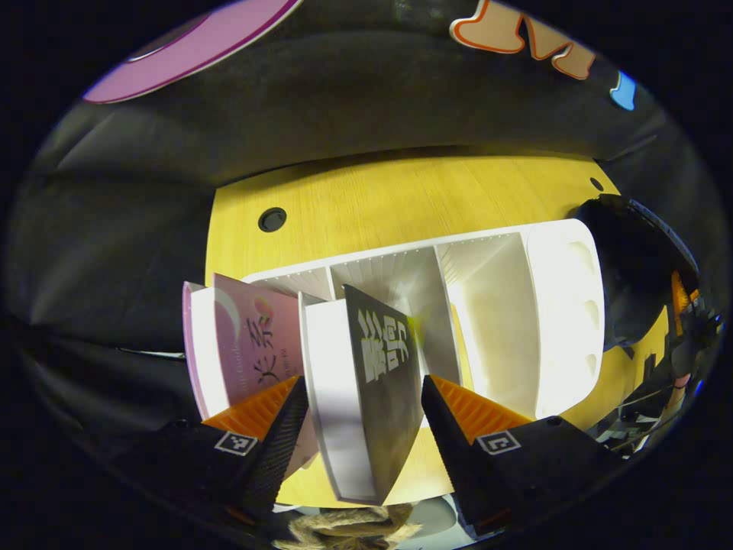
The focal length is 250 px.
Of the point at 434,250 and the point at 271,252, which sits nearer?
the point at 434,250

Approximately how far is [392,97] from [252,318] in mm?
331

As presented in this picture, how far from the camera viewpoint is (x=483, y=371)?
1.009ft

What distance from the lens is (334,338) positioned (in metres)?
0.11

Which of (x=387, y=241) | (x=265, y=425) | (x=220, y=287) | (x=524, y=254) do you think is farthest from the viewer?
(x=387, y=241)

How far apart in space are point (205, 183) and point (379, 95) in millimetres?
336

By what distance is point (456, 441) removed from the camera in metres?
0.07

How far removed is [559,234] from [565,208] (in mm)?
393

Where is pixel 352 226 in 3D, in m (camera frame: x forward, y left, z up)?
(0.419, 0.025, 0.096)

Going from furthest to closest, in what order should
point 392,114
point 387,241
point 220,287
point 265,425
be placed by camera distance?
point 387,241 > point 392,114 > point 220,287 > point 265,425

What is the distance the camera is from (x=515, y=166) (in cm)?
45.9

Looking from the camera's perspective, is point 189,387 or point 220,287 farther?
point 189,387

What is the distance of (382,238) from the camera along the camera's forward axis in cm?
41.2

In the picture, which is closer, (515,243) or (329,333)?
(329,333)

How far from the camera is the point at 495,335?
268 mm

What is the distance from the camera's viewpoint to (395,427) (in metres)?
0.14

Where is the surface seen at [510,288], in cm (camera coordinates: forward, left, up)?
(22.0, -14.8, -1.5)

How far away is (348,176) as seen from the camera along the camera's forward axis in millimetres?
447

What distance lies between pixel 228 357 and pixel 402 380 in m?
0.14

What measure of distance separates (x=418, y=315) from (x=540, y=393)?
18.2cm

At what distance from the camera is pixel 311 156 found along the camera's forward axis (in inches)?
14.73

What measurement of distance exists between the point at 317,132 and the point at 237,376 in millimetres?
357

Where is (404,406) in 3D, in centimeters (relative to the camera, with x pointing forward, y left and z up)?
(16.8, -3.1, -11.9)
